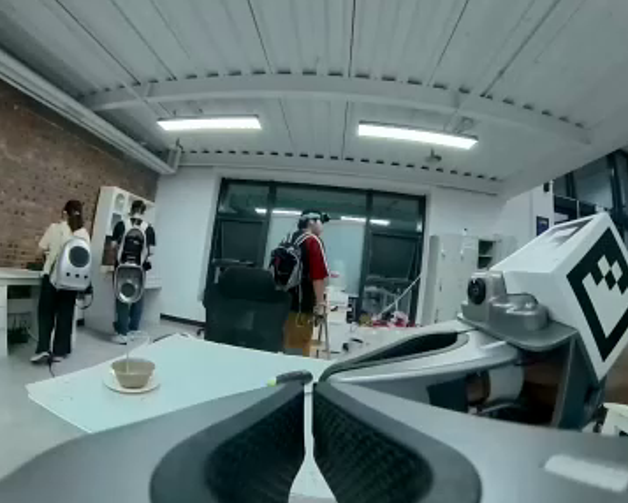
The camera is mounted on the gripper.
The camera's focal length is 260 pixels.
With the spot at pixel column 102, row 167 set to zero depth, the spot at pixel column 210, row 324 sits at -1.53 meters.
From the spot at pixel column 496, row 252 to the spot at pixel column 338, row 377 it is 4.12 meters.
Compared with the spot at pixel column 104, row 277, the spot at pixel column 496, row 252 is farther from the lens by 0.56 meters.
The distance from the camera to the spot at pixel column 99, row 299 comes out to 2.77 meters.
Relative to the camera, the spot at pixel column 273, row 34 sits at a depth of 1.72 meters.
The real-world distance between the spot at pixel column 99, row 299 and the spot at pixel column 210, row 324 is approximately 2.52 meters.
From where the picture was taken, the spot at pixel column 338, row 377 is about 0.14 meters away.
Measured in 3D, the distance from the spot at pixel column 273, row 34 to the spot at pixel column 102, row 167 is 2.90 meters.
